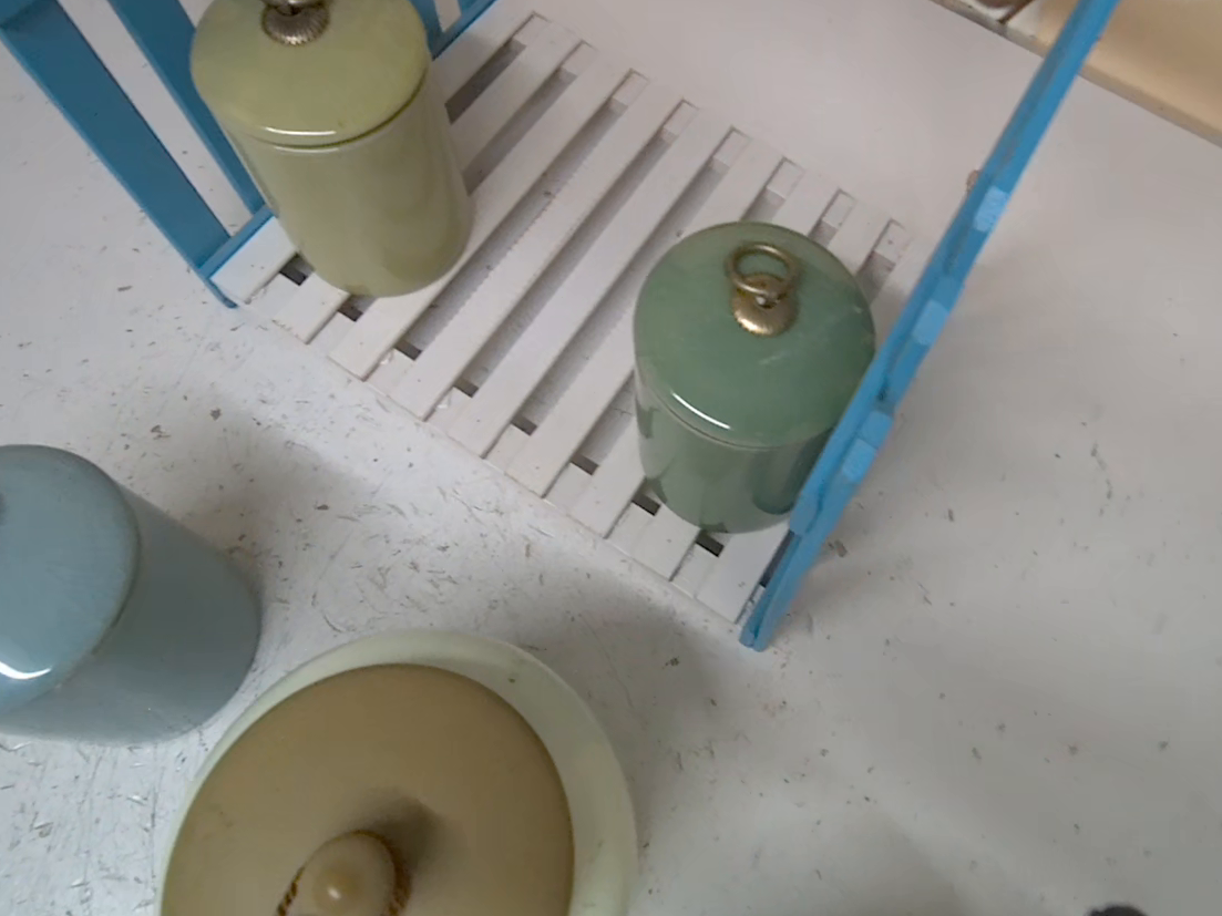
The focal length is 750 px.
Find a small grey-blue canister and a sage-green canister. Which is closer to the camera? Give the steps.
Small grey-blue canister: at (30, 607), depth ≈ 21.0 cm
Sage-green canister: at (310, 63), depth ≈ 25.4 cm
Comparison: 21.0 < 25.4
Closer: small grey-blue canister
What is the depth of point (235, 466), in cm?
32.4
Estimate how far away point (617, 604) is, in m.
0.32
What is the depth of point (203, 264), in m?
0.33
